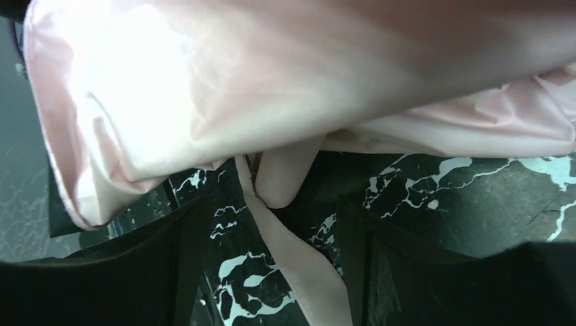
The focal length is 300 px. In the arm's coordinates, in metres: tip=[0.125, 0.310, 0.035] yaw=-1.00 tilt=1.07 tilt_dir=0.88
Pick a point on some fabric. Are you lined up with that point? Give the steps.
Fabric: pixel (181, 84)
Spot straight below the gripper: (281, 200)
Gap right in the image ~ 0.006 m (as if seen from straight overhead; perspective puts the point's pixel left of the landing spot)
Gap up in the image ~ 0.038 m
Image right, in the arm's axes = (cos(yaw), sin(yaw)) = (cos(-1.00), sin(-1.00)) = (0.540, -0.841)
Image up, in the arm's axes = (-sin(yaw), cos(yaw)) = (0.841, 0.540)
Move = gap right * image right + gap up * image up = 0.006 * (0.540, -0.841) + 0.038 * (0.841, 0.540) = (0.035, 0.015) m
Target = tip + move = (0.125, 0.310) + (0.035, 0.015) = (0.160, 0.325) m
Length of the move = sqrt(0.035**2 + 0.015**2) = 0.038 m
Lined up (within 0.02 m)? 0.038 >= 0.02, so no
